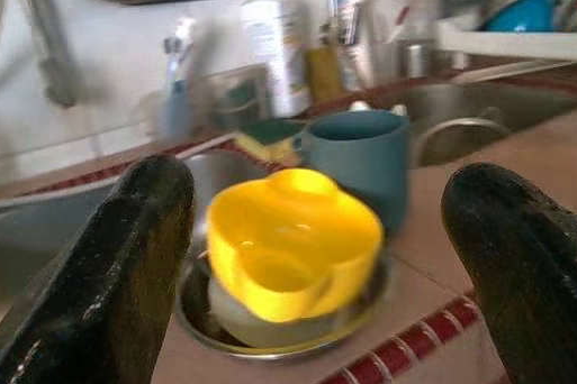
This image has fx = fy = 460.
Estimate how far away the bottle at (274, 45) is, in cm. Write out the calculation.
Actual size ≈ 7.9 cm
Opposite edges: (252, 48), (300, 42)
Apparent size = √((300 − 252)² + (48 − 42)²) = 48 px
Depth = focal length × actual size / apparent size = 460 × 7.9 / 48 = 75.7 cm
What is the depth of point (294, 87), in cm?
74.5
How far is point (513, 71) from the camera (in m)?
0.807
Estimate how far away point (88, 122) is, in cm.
68.7
